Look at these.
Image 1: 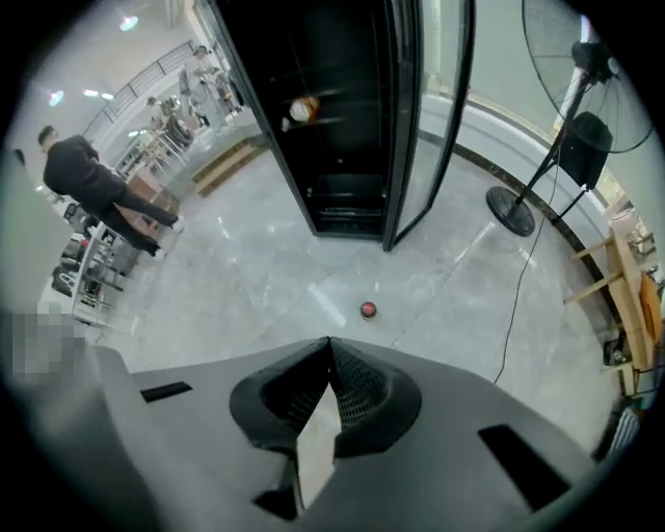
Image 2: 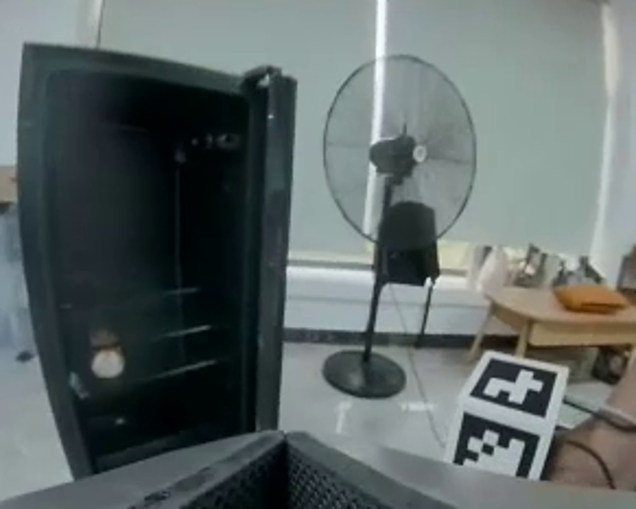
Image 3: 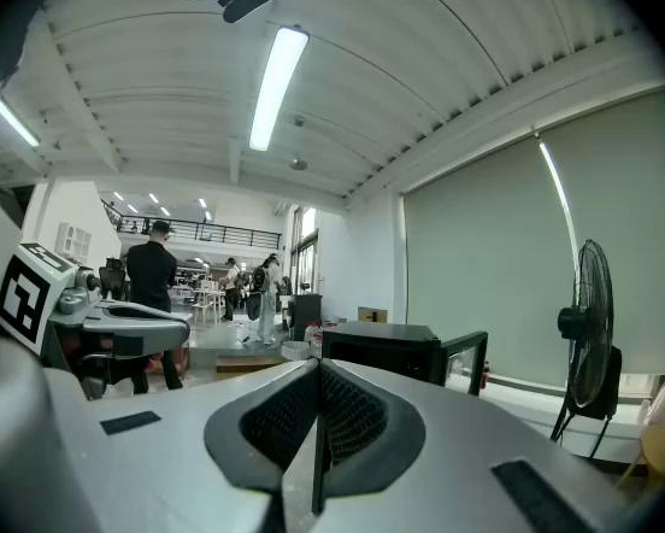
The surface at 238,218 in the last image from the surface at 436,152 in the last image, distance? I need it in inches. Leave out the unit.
218.1
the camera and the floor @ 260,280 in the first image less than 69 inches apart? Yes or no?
yes
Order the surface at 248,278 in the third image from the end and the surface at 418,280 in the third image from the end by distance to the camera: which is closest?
surface at 418,280 in the third image from the end
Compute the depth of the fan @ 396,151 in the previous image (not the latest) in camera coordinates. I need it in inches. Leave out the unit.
51.7
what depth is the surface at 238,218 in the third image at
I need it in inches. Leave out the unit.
210.4
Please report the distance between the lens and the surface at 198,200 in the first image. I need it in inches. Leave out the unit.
56.5
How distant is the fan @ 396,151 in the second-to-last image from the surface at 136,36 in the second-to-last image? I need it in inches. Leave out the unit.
66.6
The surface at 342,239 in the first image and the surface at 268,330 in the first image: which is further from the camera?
surface at 342,239 in the first image
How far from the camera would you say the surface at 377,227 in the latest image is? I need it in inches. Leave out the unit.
97.1
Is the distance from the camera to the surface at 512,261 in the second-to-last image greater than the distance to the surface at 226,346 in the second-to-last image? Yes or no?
yes
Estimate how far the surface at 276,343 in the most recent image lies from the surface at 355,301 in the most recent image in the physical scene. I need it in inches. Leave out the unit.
57.4
